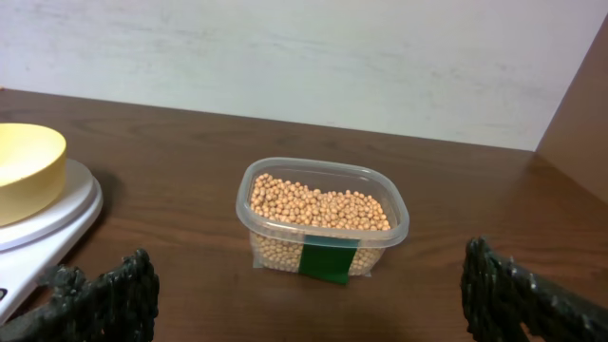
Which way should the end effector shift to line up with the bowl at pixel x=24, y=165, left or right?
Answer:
left
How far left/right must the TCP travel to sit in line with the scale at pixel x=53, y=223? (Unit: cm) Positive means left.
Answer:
+21.8
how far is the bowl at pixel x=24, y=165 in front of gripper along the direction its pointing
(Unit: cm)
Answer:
20.2
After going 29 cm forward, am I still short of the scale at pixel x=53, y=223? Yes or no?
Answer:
no
